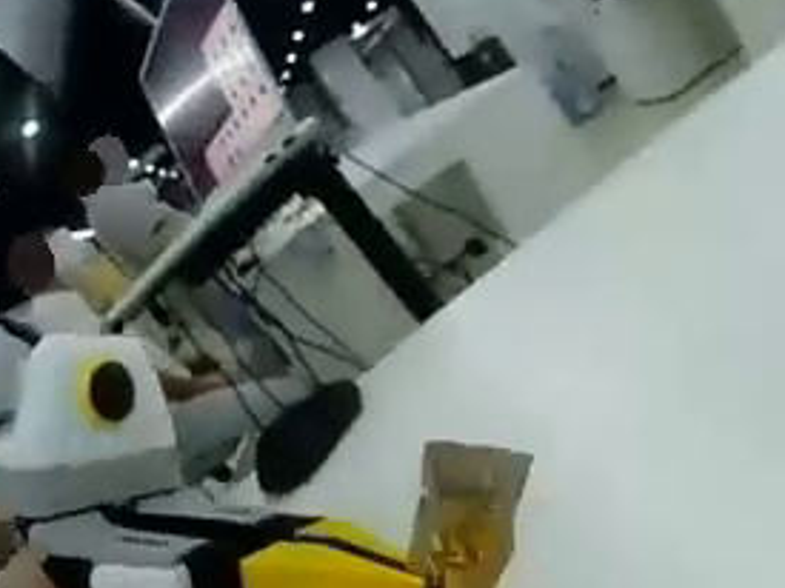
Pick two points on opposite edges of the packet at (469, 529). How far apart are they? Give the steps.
Real span ≈ 2.6 cm
Opposite edges: (415, 522), (514, 536)
Span in the image = √((514 − 415)² + (536 − 522)²) = 100 px
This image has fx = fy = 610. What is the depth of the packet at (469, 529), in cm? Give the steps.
Distance = focal length × real span ÷ span in the image = 610 × 2.6 ÷ 100 = 15.9 cm
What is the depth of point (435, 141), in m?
1.857
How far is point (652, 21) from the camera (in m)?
2.998
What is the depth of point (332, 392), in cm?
43.9
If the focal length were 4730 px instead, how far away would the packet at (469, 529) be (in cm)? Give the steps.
Distance = focal length × real span ÷ span in the image = 4730 × 2.6 ÷ 100 = 123.0 cm
